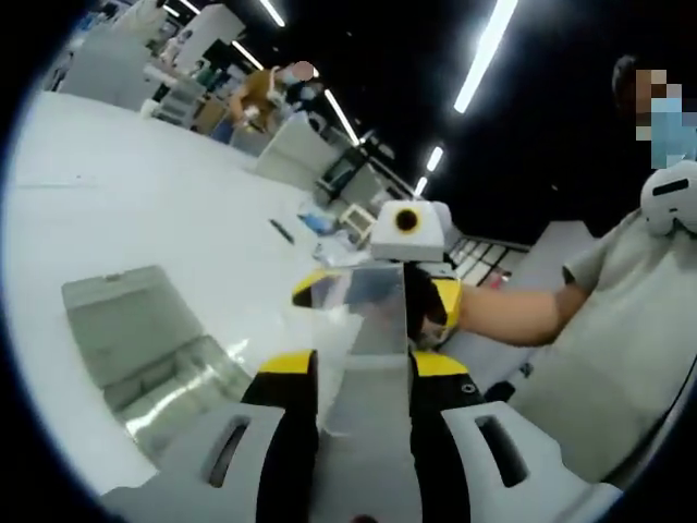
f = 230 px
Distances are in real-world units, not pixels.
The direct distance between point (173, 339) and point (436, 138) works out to 192 inches.
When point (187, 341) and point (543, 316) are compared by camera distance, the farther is point (543, 316).
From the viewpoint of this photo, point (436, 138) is 159 inches away.
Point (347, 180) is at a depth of 85 inches.
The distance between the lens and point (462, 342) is 90 inches.
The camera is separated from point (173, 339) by 7 inches.
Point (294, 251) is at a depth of 28 inches.
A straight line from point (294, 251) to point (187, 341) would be 21 inches long.
